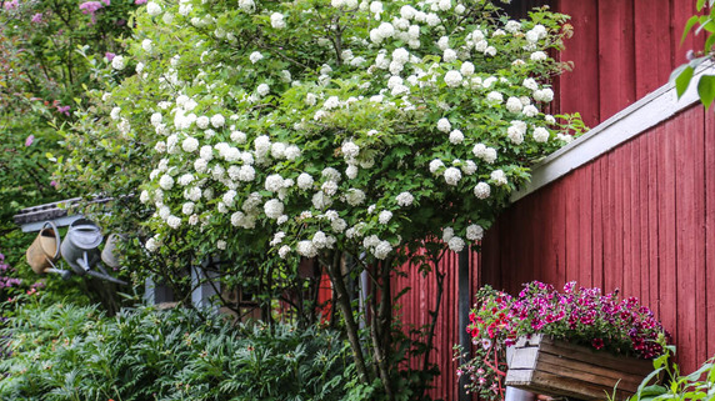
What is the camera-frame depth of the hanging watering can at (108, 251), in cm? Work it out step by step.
Opposite edges: (113, 233), (114, 269)
True size across the view ≈ 38.3 cm
Apparent size = √((114 - 113)² + (269 - 233)²) = 36 px
Focal length ≈ 940 px
Depth = focal length × true size / apparent size = 940 × 38.3 / 36 = 1000.1 cm
